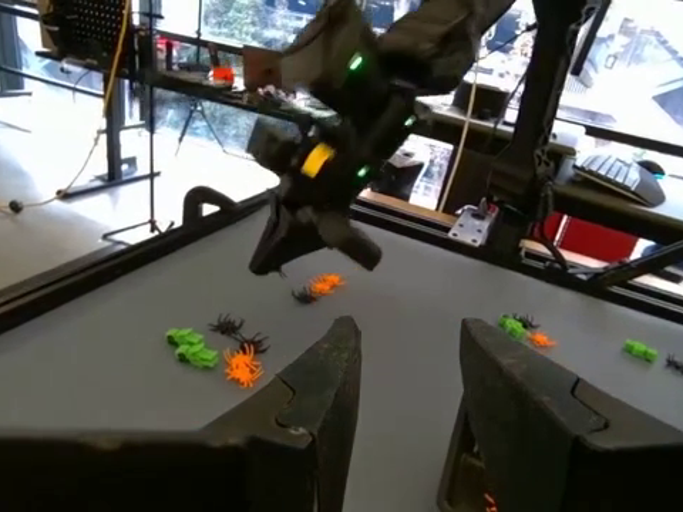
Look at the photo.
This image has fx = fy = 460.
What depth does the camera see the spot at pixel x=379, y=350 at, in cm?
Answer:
Approximately 44.7 centimeters.
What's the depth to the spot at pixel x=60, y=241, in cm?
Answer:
About 219.6 centimeters from the camera.
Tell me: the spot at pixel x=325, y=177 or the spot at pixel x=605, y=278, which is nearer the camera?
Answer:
The spot at pixel x=325, y=177 is closer.
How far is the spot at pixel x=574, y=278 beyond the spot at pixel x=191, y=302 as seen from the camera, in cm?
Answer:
Approximately 18.8 centimeters.
